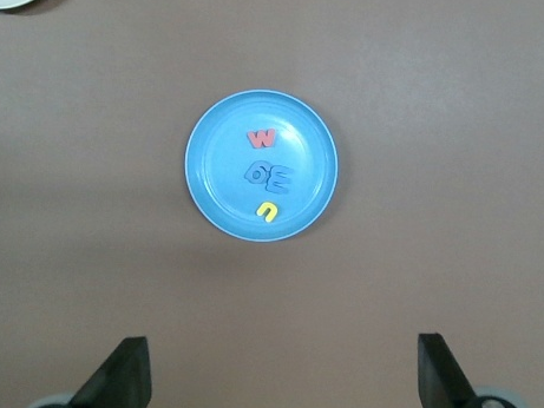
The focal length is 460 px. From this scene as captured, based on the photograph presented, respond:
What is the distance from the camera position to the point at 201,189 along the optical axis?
613mm

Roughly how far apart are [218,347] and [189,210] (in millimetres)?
199

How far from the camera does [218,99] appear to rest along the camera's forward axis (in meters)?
0.61

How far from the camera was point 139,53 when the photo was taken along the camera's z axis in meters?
0.61

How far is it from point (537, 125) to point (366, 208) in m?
0.26

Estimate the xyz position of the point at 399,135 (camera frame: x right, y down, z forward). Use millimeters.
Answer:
(171, -93, 596)

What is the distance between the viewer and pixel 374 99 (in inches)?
23.28

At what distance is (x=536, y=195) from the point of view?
59.1 centimetres

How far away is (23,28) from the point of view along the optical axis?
0.62m

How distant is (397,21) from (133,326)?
0.55m

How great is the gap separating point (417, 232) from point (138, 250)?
38.4 centimetres

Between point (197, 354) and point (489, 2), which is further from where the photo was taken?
point (197, 354)

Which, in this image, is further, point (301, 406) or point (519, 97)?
point (301, 406)

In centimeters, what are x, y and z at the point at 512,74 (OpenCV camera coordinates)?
(32.0, -17.2, 56.9)

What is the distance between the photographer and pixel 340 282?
0.64 m

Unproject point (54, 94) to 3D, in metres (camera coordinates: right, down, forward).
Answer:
(-0.288, -0.147, 0.628)

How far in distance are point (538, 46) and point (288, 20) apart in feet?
1.09

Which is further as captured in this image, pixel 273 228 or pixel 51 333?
pixel 51 333

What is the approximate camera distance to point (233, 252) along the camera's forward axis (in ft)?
2.10

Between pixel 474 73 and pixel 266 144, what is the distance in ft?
0.96

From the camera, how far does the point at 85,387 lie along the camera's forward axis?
0.408ft
